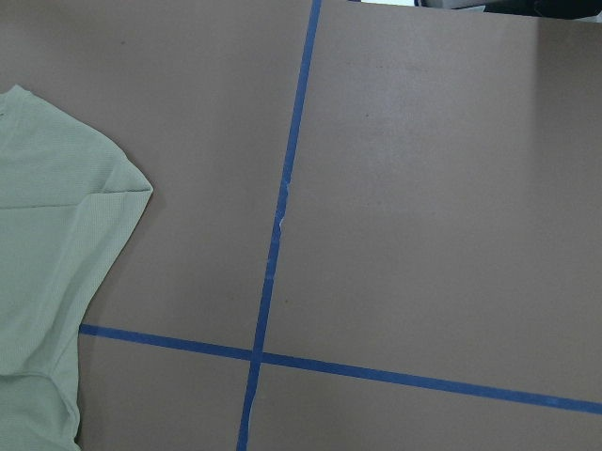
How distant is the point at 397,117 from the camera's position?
46.6 cm

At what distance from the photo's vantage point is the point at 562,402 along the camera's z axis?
403 millimetres

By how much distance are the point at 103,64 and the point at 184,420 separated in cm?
39.9

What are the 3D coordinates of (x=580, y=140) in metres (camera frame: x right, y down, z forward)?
(0.289, -0.087, 0.449)

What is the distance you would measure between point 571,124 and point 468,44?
13.8cm

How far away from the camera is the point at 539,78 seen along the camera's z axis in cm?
46.5

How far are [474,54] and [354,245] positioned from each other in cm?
24.9

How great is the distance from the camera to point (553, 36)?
1.553 feet

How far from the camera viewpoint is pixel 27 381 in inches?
17.10

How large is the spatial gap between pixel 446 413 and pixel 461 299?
4.26 inches

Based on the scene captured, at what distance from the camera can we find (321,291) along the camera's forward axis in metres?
0.435

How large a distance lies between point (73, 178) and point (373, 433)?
0.406 metres

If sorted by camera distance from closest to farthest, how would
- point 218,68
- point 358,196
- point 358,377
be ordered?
1. point 358,377
2. point 358,196
3. point 218,68

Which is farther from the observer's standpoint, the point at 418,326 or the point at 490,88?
the point at 490,88

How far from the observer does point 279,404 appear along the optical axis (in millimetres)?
417

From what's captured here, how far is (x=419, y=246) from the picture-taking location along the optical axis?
43.8 centimetres

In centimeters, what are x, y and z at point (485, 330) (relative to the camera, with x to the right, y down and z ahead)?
(17.7, 10.3, 41.9)

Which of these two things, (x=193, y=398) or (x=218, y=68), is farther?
(x=218, y=68)

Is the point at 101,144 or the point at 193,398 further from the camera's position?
the point at 101,144

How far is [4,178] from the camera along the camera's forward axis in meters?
0.479

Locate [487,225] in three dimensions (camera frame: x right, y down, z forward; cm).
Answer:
(18.7, 0.1, 43.9)

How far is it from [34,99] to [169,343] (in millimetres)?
320

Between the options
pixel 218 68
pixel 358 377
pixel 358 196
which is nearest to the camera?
pixel 358 377
